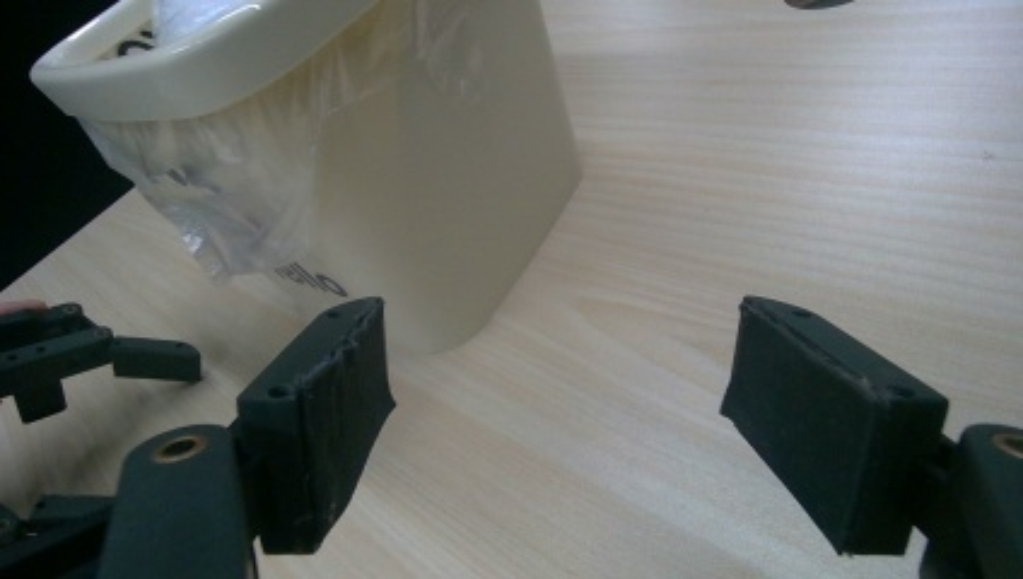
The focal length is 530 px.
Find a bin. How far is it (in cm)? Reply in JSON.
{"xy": [338, 131], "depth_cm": 15.6}
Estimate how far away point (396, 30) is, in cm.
15.9
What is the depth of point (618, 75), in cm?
33.2
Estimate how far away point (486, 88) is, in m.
0.199
